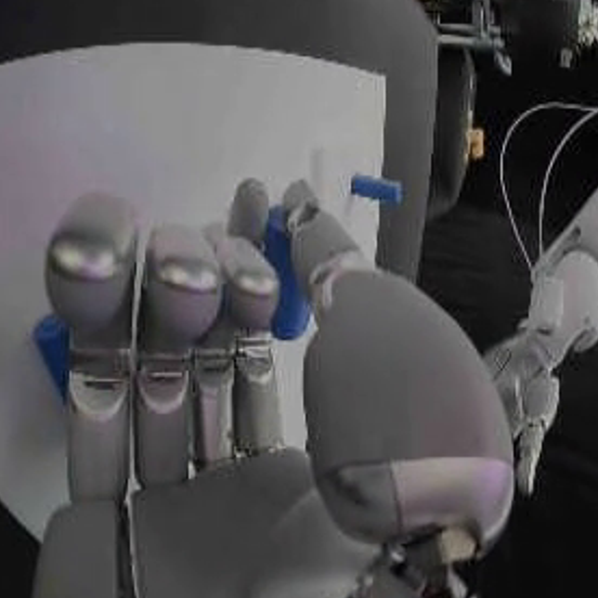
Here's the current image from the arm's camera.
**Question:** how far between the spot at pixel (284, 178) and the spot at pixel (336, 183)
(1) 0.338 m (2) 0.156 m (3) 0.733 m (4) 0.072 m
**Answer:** (4)

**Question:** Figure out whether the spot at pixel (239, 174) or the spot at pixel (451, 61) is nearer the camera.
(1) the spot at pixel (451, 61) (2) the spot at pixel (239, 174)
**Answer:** (2)

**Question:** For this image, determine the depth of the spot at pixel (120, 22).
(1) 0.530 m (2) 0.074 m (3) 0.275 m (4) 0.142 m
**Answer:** (2)

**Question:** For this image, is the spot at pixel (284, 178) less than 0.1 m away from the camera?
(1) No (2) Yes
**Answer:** (1)

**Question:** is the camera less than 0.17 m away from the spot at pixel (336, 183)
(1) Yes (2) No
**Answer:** (2)

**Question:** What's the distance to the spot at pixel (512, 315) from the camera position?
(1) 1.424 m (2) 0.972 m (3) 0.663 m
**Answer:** (1)

